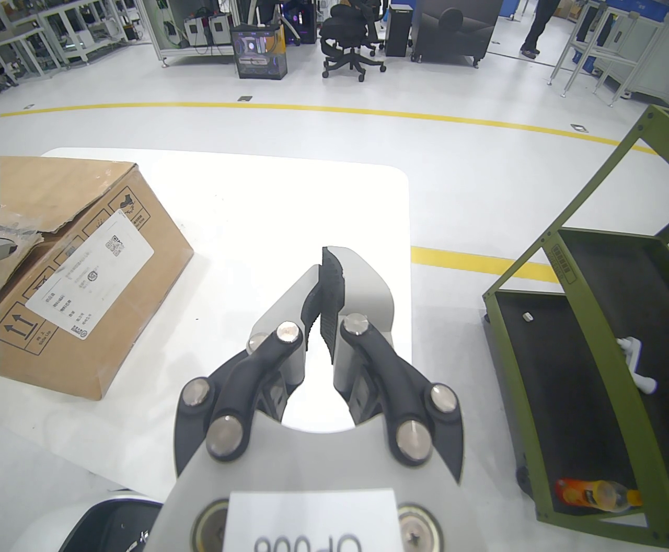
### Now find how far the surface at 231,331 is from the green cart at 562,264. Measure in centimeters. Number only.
78

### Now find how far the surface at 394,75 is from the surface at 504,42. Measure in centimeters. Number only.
250

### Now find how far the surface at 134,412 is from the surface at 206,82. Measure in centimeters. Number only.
322

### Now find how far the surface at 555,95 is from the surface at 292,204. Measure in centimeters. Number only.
352

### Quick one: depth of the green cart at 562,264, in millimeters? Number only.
591

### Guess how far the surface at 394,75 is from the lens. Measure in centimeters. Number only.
254

